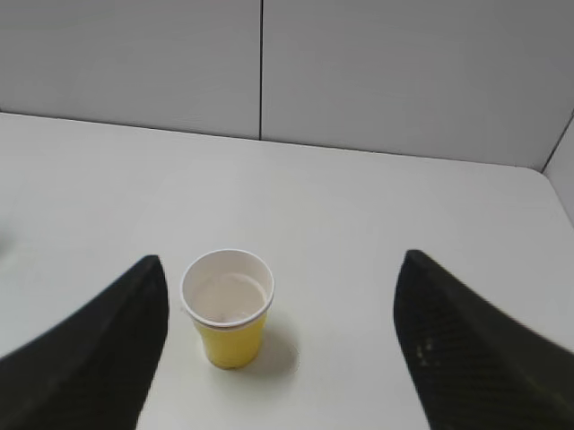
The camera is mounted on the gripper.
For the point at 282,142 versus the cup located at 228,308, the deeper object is the point at 282,142.
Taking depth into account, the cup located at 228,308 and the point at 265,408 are 88 mm apart.
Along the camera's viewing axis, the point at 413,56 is 499 mm out.
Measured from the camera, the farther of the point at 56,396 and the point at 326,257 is the point at 326,257.
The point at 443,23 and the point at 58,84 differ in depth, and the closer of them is the point at 443,23.
